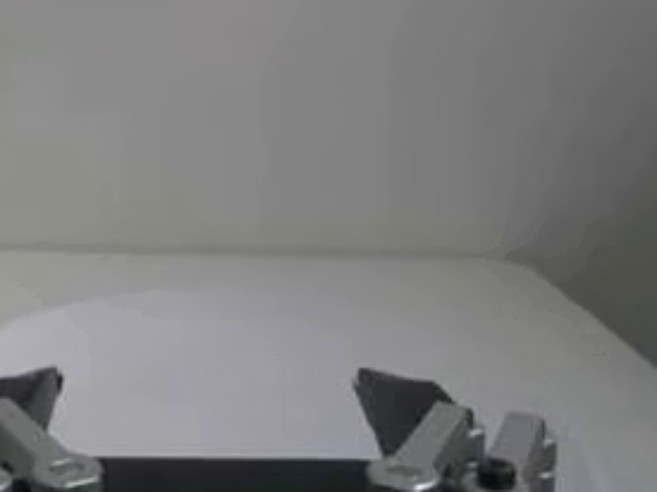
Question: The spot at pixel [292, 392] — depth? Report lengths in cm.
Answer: around 43.9 cm

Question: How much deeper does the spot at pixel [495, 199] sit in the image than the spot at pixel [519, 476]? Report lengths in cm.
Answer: around 53.0 cm

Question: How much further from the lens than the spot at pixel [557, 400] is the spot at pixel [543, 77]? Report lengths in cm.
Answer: around 17.9 cm

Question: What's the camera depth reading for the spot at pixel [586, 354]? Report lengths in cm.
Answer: around 54.5 cm

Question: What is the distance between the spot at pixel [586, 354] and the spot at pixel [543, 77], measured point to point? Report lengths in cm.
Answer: around 23.5 cm

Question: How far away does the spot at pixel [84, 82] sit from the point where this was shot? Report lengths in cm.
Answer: around 59.7 cm

